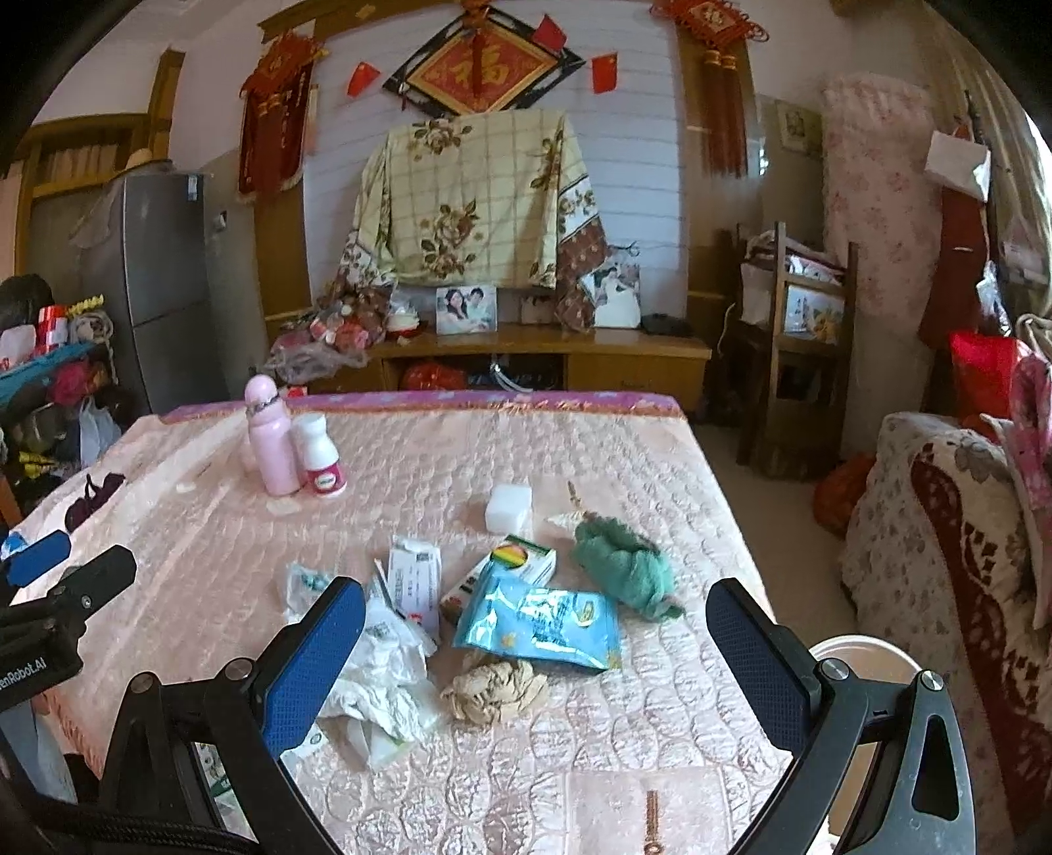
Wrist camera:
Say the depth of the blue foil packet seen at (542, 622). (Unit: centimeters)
27.5 centimeters
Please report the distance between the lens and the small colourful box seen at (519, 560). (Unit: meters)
0.352 meters
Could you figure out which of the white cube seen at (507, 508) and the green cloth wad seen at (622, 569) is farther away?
the white cube
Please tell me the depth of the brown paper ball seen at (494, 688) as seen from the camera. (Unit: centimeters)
22.7 centimeters
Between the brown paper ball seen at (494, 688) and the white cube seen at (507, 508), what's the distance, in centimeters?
21.5 centimeters
